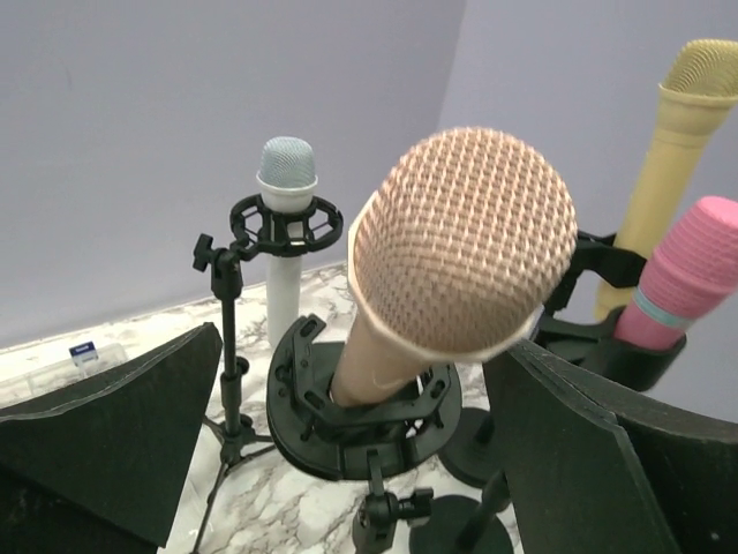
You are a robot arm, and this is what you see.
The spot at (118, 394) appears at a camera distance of 9 cm.
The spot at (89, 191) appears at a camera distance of 53 cm.
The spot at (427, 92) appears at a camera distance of 74 cm.
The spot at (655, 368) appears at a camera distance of 28 cm.
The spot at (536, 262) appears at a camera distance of 8 cm.
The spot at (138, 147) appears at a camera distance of 54 cm.
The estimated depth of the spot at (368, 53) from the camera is 64 cm.
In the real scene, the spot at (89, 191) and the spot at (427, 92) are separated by 52 cm, point to point.
